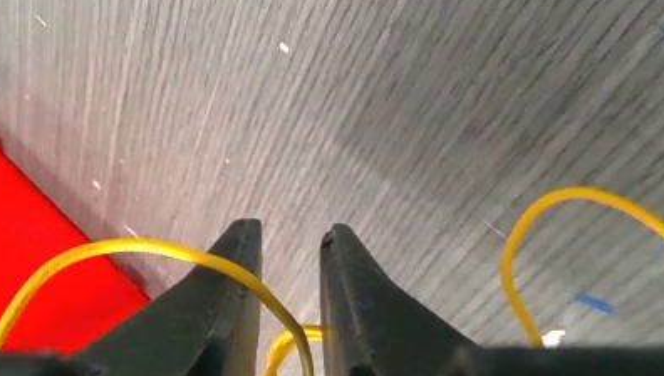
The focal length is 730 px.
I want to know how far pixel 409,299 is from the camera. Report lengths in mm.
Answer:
Maybe 102 mm.
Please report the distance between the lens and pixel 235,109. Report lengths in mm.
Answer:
Its depth is about 189 mm.
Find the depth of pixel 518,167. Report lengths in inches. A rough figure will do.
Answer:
It's about 6 in away.
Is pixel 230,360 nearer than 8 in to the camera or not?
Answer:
yes
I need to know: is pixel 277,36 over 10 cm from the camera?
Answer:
yes
